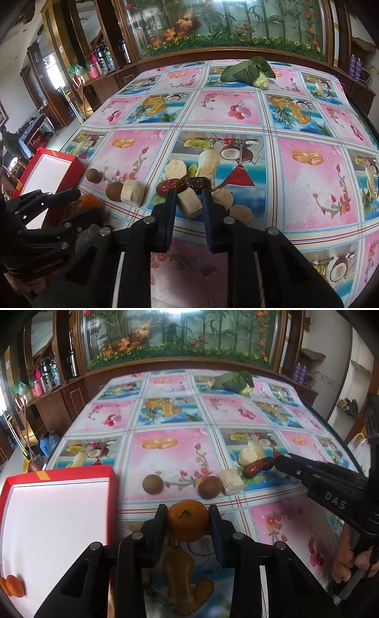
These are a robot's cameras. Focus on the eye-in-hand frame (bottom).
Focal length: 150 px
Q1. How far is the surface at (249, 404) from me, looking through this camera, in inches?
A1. approximately 13.0 inches

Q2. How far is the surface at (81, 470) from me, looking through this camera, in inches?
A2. approximately 5.5 inches

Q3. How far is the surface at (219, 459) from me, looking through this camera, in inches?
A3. approximately 7.9 inches

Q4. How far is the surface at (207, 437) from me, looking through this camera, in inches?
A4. approximately 9.0 inches

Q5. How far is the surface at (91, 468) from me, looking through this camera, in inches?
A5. approximately 5.6 inches

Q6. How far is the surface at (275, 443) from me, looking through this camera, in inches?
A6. approximately 9.2 inches

